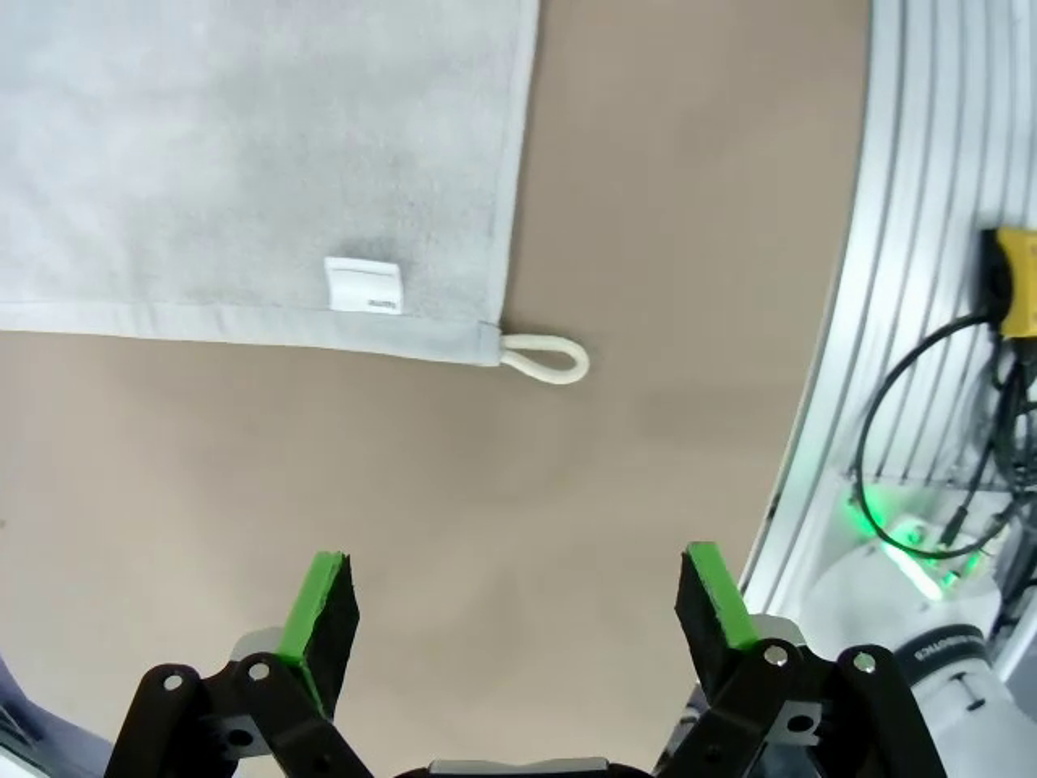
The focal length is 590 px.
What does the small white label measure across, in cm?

around 2.2 centimeters

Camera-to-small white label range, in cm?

around 23.5 centimeters

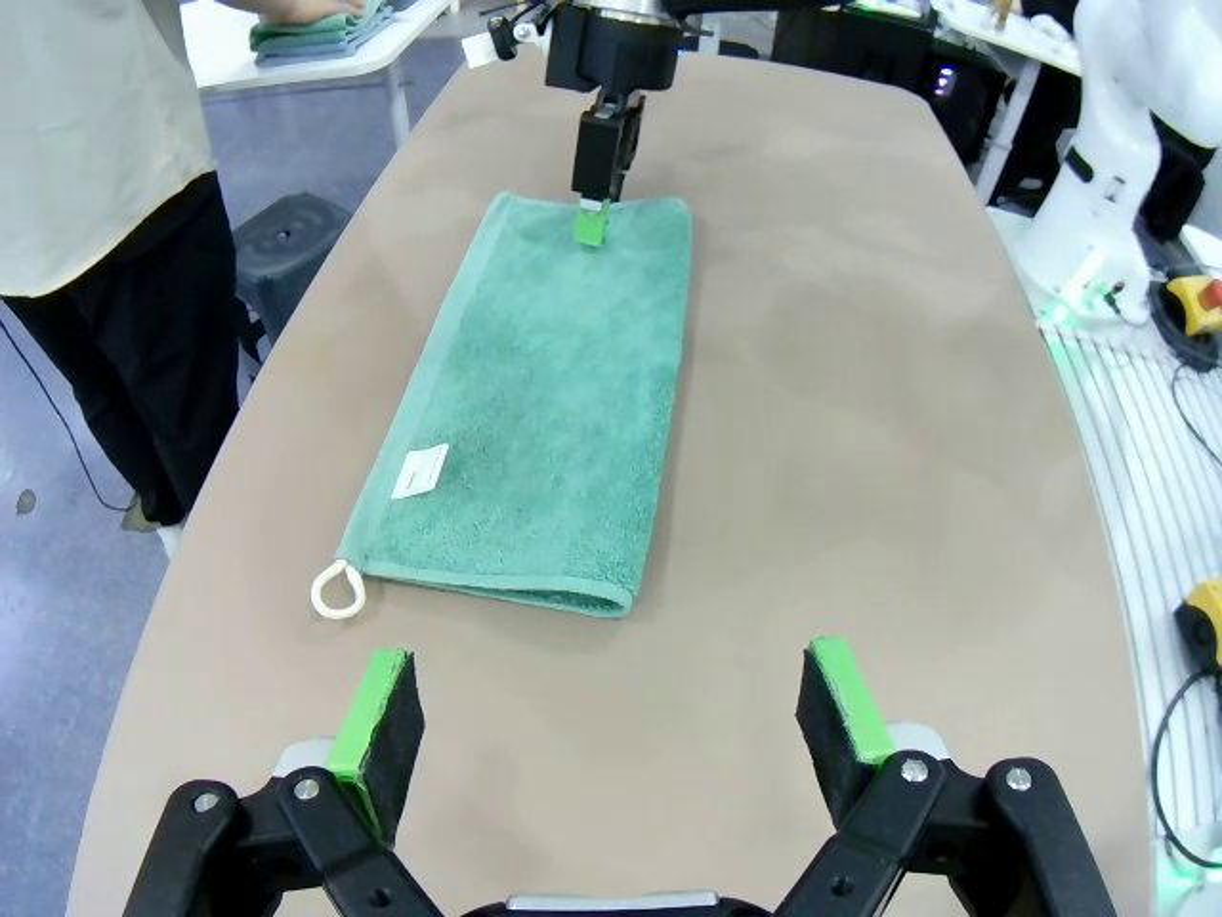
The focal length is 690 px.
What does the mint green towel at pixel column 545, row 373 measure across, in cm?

around 17.0 centimeters

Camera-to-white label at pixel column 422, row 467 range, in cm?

around 39.5 centimeters

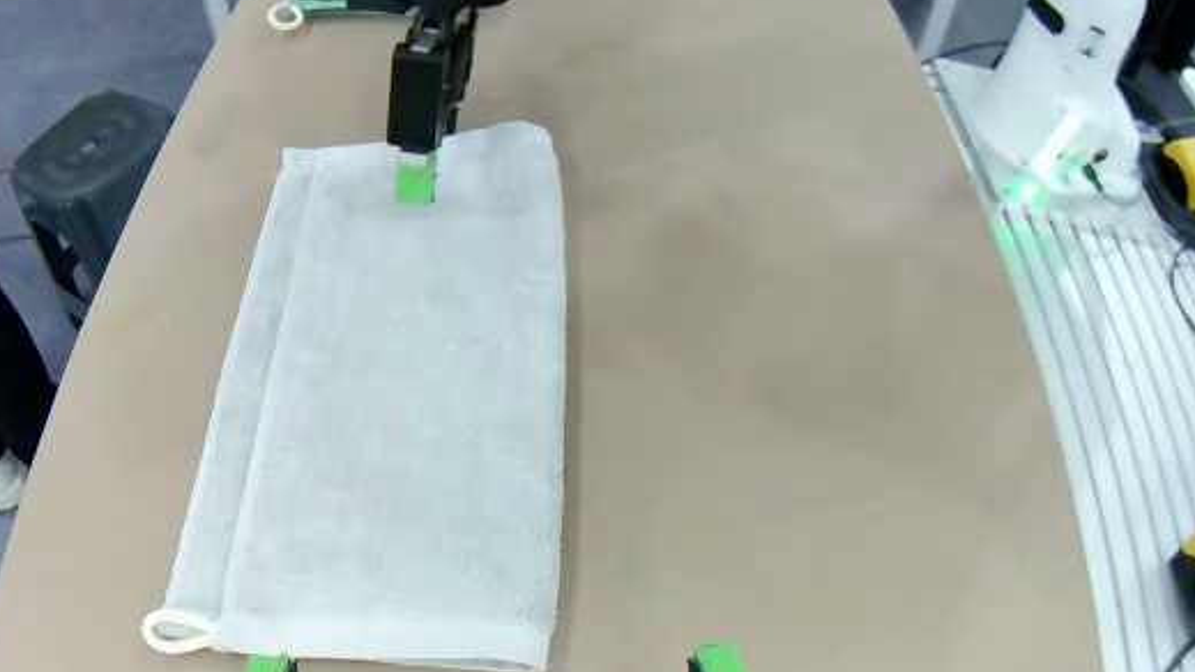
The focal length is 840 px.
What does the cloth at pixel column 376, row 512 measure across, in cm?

around 18.6 centimeters

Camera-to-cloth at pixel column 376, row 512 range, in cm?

around 40.6 centimeters

